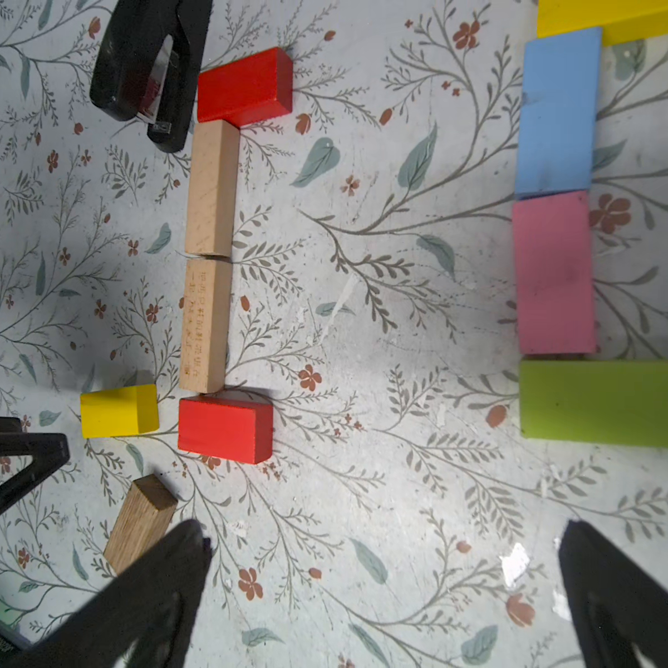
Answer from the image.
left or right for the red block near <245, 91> left
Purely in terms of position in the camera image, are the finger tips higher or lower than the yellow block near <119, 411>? lower
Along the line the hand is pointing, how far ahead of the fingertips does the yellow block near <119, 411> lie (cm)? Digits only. 13.8
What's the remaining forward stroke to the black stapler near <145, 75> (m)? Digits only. 0.201
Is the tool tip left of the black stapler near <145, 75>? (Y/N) N
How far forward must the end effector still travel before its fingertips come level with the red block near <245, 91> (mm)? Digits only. 188
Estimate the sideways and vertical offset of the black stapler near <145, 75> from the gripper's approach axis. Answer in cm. 14.7 left and 11.4 up
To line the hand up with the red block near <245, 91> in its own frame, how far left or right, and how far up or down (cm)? 8.4 left and 10.5 up
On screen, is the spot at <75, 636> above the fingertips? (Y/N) N
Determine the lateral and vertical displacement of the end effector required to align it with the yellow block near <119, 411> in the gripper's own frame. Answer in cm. 18.1 left and 7.2 down
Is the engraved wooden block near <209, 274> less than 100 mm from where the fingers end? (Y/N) N
